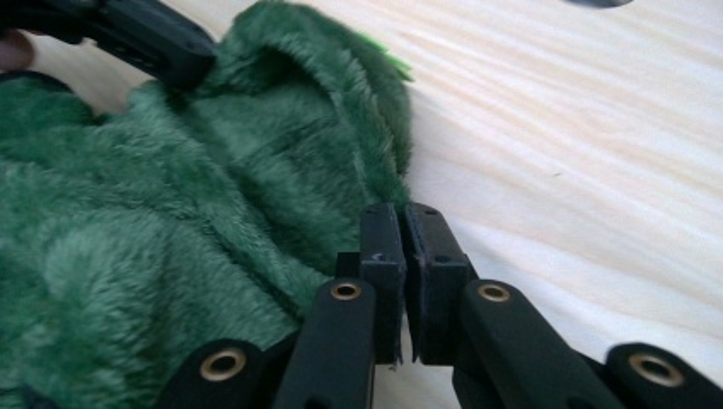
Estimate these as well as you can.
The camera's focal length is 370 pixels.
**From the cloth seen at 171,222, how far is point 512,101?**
14.5 cm

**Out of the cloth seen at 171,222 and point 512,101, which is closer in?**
the cloth seen at 171,222

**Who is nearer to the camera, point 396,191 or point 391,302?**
point 391,302

